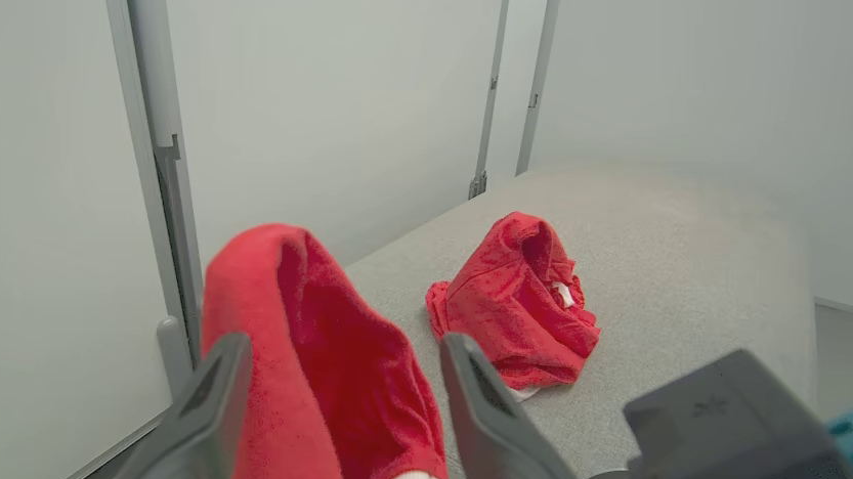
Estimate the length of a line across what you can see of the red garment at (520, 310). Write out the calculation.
True size ≈ 13.6 cm
Edges: (469, 258), (580, 370)
Apparent size = √((580 − 469)² + (370 − 258)²) = 158 px
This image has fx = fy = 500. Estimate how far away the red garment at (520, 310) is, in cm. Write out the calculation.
Distance = focal length × true size ÷ apparent size = 500 × 13.6 ÷ 158 = 43.0 cm
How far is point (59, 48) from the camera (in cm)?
52.6
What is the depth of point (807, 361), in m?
0.523
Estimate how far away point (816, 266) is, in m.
1.125
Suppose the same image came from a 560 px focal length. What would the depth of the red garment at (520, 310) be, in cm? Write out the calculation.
Distance = focal length × true size ÷ apparent size = 560 × 13.6 ÷ 158 = 48.2 cm
